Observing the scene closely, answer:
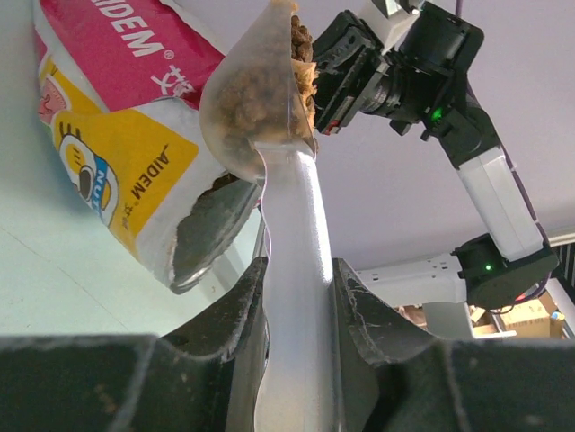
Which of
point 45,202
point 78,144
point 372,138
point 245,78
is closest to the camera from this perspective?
point 245,78

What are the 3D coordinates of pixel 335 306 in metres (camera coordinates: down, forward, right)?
(0.028, 0.118, 0.015)

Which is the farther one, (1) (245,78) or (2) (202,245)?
(2) (202,245)

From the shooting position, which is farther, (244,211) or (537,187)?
(537,187)

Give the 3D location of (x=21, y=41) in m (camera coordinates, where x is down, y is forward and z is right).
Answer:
(-0.149, 0.341, -0.227)

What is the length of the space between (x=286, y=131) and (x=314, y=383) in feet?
0.289

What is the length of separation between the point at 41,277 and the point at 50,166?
0.315ft

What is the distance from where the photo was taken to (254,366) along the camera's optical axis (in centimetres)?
8.4

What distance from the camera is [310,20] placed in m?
0.664

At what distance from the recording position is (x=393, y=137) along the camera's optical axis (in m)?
0.782

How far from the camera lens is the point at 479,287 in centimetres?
52.7

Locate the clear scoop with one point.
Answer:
(254, 100)

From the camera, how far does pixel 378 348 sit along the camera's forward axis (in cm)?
6.5

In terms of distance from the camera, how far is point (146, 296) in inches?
16.44

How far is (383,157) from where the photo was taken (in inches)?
31.97

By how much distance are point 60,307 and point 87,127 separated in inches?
5.83

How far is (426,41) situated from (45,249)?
1.282 feet

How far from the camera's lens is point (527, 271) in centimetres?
50.0
